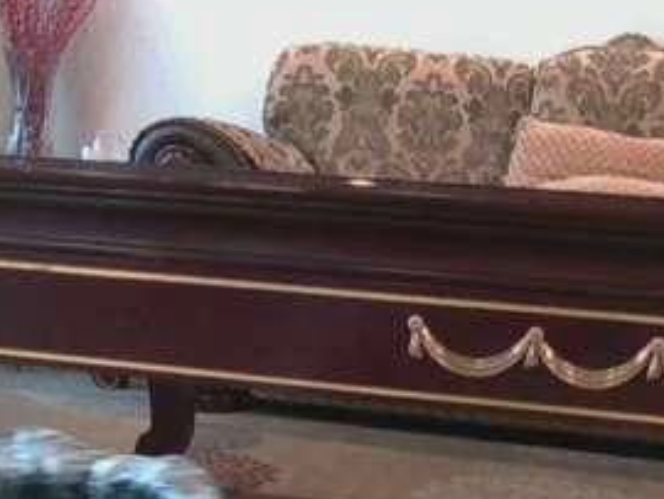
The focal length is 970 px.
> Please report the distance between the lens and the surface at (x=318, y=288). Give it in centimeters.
92.7
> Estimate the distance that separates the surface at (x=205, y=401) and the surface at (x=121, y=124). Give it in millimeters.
1346
